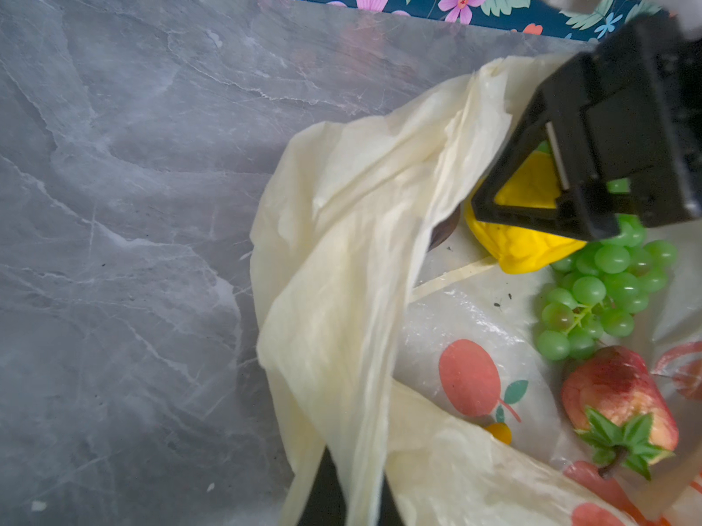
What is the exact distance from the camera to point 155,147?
213 millimetres

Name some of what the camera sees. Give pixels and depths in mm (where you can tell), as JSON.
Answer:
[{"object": "lemon", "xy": [522, 246], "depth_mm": 165}, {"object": "strawberry", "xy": [618, 406], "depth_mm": 147}, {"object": "plastic bag", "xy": [340, 254]}]

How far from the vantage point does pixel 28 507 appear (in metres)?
0.127

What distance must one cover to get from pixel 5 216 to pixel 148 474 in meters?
0.164

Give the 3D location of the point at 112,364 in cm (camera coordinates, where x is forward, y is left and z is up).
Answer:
(15.4, 12.4, -4.9)

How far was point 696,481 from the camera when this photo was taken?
5.10 inches

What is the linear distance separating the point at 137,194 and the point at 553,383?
0.952ft

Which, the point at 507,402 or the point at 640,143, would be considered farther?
the point at 507,402

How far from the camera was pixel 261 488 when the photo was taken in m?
0.144

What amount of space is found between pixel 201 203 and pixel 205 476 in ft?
0.493

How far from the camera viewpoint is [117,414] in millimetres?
146

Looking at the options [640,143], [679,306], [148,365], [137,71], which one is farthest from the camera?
[137,71]

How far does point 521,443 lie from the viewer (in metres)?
0.164

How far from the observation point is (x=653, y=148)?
0.103m

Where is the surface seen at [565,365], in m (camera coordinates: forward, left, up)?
(0.185, -0.137, -0.061)

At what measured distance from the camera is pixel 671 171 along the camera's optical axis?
0.329 ft

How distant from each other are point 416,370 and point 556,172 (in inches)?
4.86

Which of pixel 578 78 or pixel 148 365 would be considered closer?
pixel 578 78
